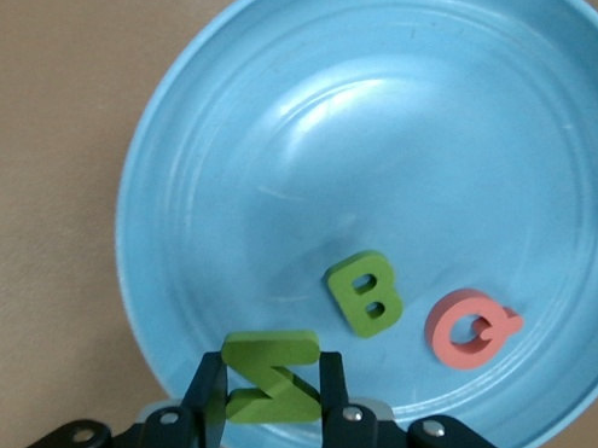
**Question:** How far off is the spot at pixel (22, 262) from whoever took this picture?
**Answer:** about 18.3 centimeters

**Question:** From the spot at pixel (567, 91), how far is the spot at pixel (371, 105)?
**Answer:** about 7.1 centimeters

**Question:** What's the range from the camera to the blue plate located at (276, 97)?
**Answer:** about 16.7 centimeters

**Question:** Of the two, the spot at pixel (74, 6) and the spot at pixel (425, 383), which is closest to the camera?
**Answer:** the spot at pixel (74, 6)

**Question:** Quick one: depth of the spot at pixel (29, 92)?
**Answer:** about 16.8 centimeters

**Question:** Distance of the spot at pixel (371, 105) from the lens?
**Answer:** about 17.0 centimeters

